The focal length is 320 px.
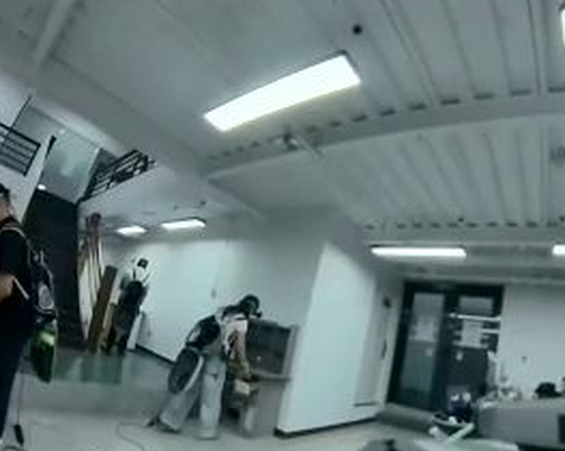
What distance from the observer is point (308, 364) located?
3691mm

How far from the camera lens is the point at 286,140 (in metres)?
2.640

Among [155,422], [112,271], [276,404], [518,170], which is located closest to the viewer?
[518,170]

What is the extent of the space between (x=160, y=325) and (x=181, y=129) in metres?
3.357

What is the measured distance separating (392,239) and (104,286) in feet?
14.147

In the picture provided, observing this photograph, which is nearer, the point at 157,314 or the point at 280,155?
the point at 280,155

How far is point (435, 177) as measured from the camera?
3028mm

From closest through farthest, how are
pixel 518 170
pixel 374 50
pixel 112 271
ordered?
pixel 374 50
pixel 518 170
pixel 112 271

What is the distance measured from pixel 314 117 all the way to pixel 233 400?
3.086 metres

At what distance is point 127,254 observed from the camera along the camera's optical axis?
6221mm

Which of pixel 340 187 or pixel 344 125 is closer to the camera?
pixel 344 125

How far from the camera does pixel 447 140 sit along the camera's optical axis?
248.8cm

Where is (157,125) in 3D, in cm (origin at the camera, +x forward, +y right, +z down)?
(357.0, -135.1, -107.9)

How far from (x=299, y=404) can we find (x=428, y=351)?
2556 millimetres

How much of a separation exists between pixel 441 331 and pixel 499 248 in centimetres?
177.1

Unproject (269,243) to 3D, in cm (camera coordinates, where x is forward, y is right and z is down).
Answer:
(454.1, -18.1, 24.7)

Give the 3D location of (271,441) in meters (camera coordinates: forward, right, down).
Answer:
(3.091, -0.226, 2.312)

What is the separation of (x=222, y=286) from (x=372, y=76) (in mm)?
3563

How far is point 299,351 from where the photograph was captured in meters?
3.621

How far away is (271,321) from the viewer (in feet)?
13.153

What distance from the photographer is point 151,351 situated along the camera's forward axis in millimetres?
5301

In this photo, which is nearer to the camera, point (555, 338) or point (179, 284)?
point (555, 338)

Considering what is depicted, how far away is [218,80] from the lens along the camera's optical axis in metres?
2.706
